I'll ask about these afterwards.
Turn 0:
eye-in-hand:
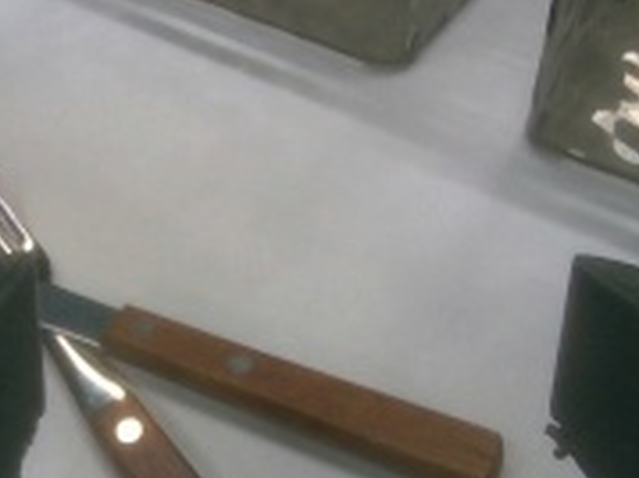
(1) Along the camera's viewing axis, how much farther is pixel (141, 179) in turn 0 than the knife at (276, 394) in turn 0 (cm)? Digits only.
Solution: 6.1
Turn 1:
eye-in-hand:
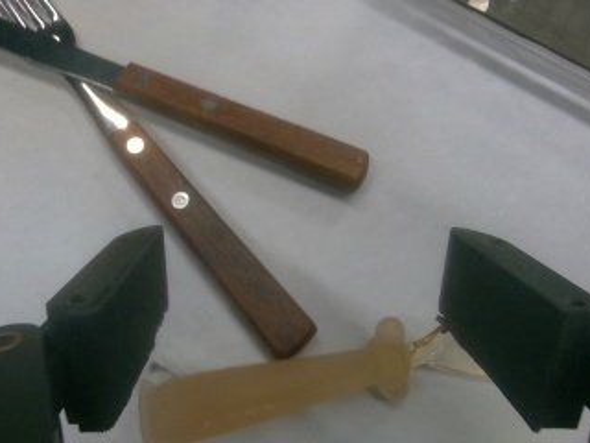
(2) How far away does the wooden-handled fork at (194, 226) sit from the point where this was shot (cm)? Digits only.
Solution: 13.2
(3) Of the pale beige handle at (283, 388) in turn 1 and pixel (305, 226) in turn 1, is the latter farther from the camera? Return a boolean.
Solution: True
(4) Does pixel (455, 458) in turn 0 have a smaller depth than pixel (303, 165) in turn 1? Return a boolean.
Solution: False
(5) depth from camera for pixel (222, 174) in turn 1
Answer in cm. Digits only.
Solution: 14.9
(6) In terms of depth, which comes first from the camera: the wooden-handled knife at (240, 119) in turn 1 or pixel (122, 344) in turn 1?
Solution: pixel (122, 344) in turn 1
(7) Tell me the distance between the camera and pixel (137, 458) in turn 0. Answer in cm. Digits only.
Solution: 17.3
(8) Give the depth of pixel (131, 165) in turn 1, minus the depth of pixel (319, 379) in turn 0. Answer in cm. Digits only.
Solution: -4.4
